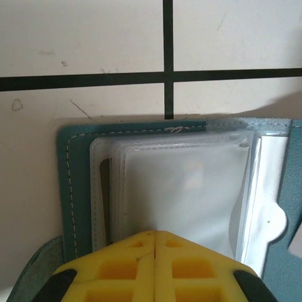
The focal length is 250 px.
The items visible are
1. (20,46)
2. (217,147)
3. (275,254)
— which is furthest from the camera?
(275,254)

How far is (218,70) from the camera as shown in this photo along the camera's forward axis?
0.331 ft

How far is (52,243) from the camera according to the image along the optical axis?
88 mm

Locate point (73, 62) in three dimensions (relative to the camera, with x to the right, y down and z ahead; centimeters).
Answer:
(-2.4, -2.8, 7.8)

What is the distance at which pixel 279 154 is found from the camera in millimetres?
107

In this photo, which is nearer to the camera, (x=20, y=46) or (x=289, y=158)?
(x=20, y=46)

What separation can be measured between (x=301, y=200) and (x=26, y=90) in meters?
0.118

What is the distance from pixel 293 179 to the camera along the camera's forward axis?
10.9 centimetres

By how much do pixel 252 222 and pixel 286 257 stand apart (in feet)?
0.084

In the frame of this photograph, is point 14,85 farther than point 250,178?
No

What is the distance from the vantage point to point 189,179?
9.1 cm

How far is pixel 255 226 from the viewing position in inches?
4.61

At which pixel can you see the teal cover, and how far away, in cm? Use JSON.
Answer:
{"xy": [73, 182], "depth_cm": 8.4}

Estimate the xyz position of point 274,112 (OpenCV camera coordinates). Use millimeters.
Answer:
(60, -19, 120)

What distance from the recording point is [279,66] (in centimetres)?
11.4

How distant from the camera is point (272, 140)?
0.105m

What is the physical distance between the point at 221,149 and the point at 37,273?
7.9 centimetres

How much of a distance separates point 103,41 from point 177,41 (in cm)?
2.8
